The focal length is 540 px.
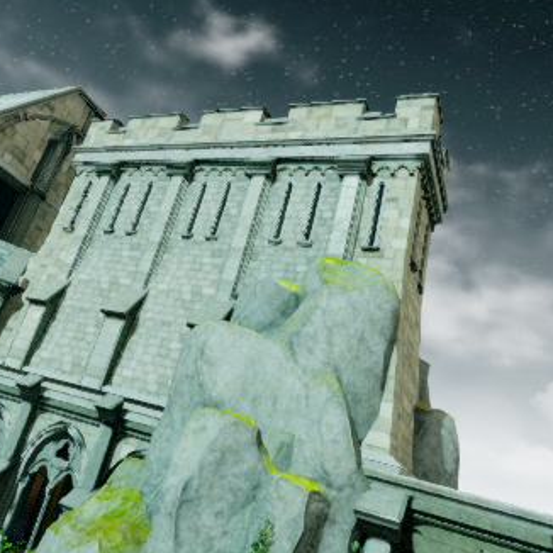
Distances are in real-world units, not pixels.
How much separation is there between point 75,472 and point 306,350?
779 cm

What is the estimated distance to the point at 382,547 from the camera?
11537 mm

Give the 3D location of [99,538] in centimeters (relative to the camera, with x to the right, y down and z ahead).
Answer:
(-389, 564, 1194)

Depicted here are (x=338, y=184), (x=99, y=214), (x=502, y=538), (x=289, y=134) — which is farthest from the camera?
(x=99, y=214)

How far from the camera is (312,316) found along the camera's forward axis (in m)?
13.6

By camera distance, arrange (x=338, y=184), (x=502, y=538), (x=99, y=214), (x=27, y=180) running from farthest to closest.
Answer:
(x=27, y=180) > (x=99, y=214) > (x=338, y=184) > (x=502, y=538)

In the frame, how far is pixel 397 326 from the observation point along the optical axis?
46.4 ft

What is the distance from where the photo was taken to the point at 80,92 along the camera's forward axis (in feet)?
86.4

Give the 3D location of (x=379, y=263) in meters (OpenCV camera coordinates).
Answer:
(2.72, -0.41, 15.20)

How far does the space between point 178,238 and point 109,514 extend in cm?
859

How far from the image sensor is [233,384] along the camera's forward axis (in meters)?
12.8

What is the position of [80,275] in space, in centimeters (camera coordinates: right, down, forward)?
(-694, -7, 1856)

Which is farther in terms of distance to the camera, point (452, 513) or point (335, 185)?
point (335, 185)

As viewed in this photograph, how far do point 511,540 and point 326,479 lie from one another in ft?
11.4

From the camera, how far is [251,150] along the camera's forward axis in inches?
717

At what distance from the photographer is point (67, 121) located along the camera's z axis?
2590 centimetres

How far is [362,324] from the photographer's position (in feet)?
44.4

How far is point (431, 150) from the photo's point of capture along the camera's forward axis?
16388mm

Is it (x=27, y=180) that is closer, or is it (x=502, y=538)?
(x=502, y=538)

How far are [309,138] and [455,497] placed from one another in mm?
10817

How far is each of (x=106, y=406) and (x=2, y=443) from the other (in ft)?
15.5

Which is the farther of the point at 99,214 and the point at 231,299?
the point at 99,214

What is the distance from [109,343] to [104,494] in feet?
14.2
